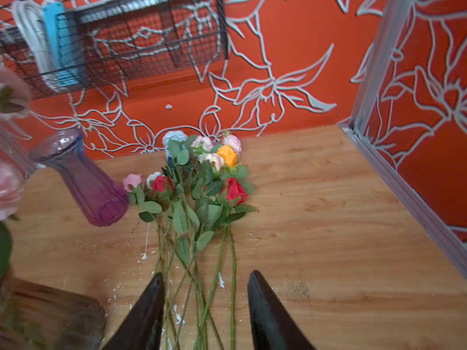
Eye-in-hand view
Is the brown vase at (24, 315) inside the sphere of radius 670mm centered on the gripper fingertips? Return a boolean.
true
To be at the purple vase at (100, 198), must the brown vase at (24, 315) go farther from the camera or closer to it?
farther
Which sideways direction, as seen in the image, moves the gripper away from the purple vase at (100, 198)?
right
